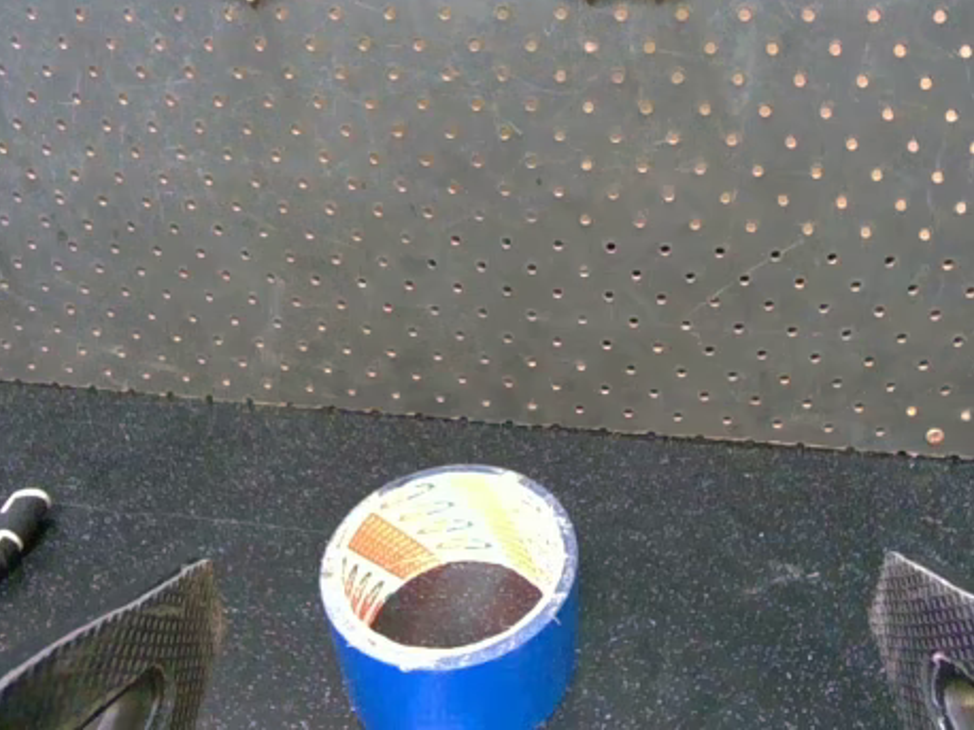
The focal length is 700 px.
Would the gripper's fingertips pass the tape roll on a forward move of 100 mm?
No.
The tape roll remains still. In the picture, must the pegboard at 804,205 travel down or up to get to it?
down
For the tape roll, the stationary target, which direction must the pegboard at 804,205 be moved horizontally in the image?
left
